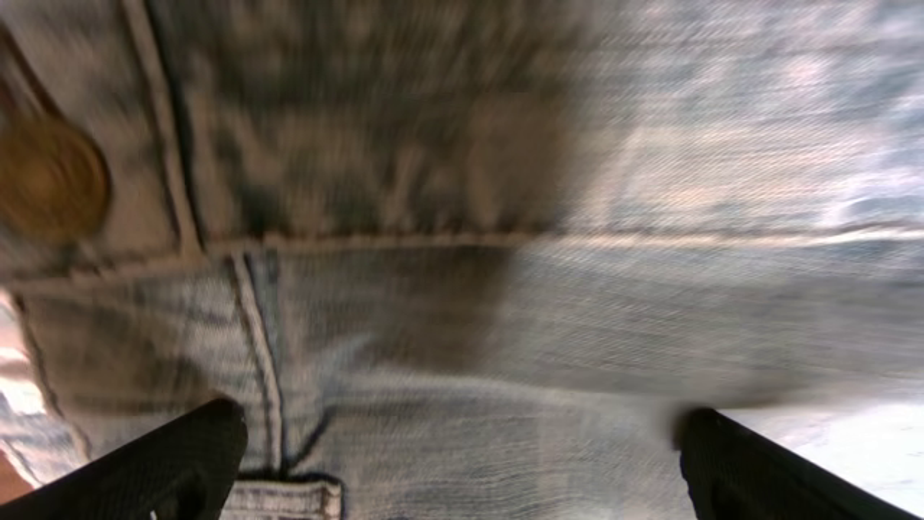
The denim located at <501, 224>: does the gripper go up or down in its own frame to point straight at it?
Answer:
up
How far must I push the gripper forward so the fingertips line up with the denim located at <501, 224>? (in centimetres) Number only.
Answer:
1.1
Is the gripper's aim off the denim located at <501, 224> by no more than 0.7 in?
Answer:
Nope
